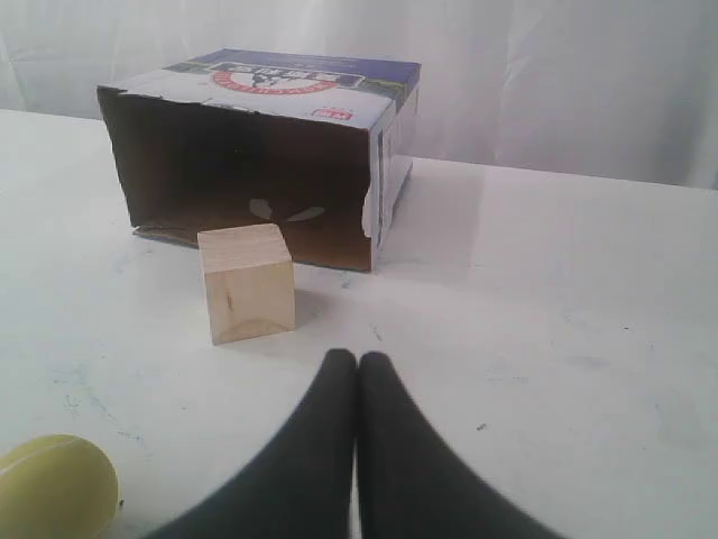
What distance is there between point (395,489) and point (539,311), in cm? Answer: Close to 39.2 centimetres.
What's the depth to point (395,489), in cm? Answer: Somewhere near 6.9 centimetres.
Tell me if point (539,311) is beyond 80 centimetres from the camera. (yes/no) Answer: No.
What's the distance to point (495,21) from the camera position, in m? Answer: Roughly 0.679 metres from the viewpoint.
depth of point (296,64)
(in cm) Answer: Roughly 57.7 centimetres from the viewpoint.
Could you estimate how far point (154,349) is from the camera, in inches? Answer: Around 15.3 inches.
